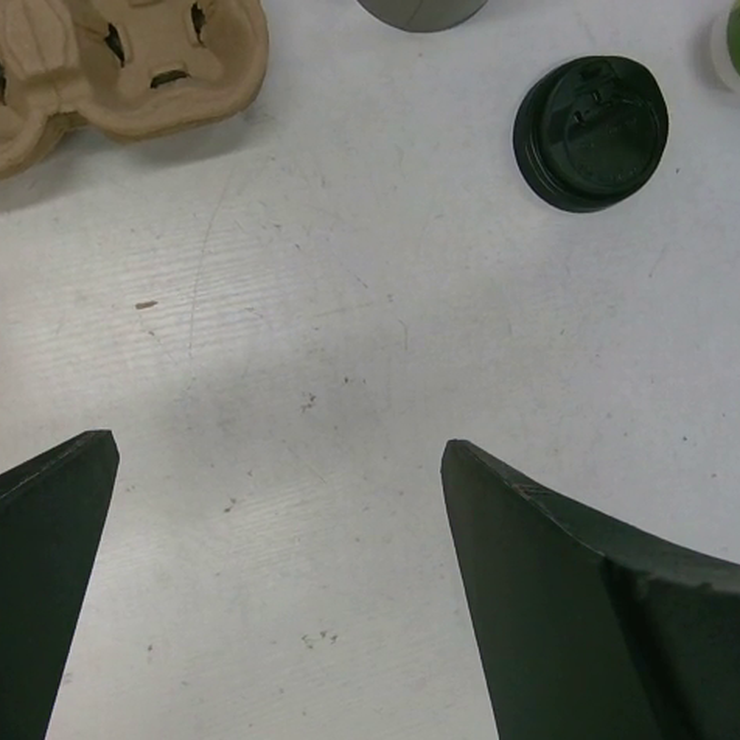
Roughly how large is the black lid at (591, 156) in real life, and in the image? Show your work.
Real span ≈ 8.6 cm
Opposite edges: (591, 58), (591, 210)
Span in the image = 210 - 58 = 152 px
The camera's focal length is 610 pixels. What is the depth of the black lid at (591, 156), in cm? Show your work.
Depth = focal length × real span / span in the image = 610 × 8.6 / 152 = 34.5 cm
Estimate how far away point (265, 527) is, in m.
0.377
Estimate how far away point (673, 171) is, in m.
0.392
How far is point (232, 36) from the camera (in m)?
0.300
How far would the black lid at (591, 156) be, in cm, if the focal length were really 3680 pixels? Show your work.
Depth = focal length × real span / span in the image = 3680 × 8.6 / 152 = 208.2 cm
